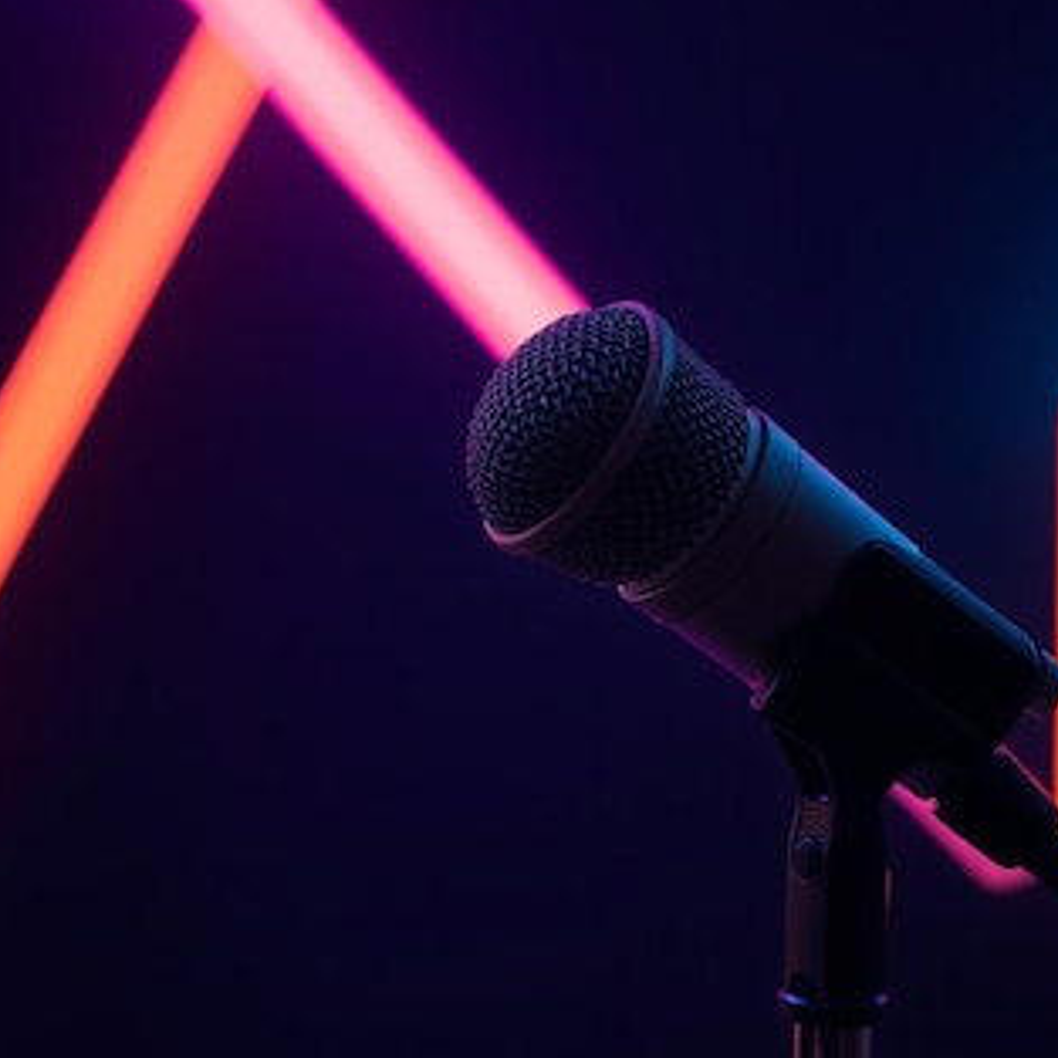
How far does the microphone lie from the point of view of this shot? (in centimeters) 42.1
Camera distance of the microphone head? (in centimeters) 40.4
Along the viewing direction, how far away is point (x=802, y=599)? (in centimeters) 42.4
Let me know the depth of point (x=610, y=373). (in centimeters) 40.8
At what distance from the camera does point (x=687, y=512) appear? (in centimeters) 41.3
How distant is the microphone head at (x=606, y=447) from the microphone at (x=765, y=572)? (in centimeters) 4.9
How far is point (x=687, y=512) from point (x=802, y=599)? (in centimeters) 3.6
